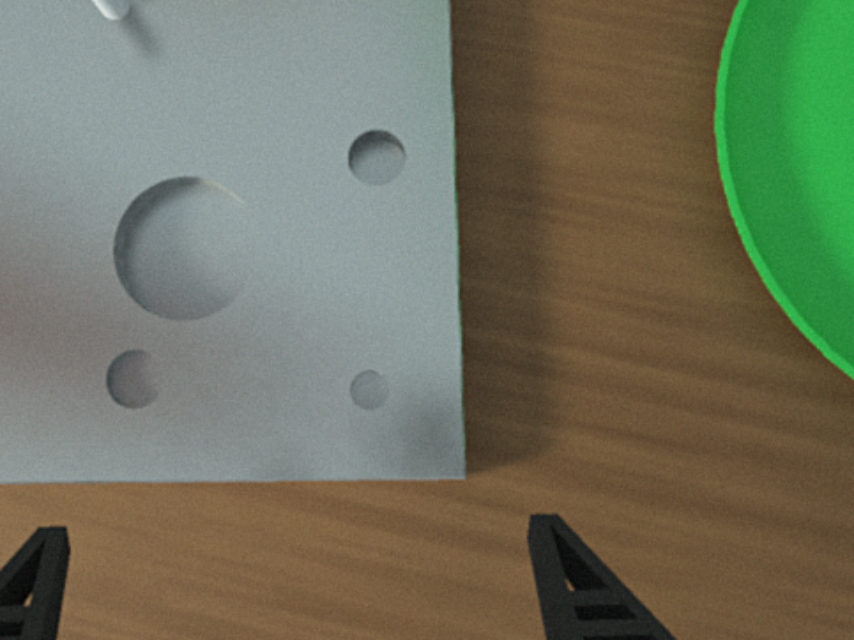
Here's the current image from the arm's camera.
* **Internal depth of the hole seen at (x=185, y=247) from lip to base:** 1cm
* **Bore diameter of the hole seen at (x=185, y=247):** 3cm
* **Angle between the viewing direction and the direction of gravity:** 6°
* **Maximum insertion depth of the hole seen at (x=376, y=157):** 1cm
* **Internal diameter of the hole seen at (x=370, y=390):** 1cm
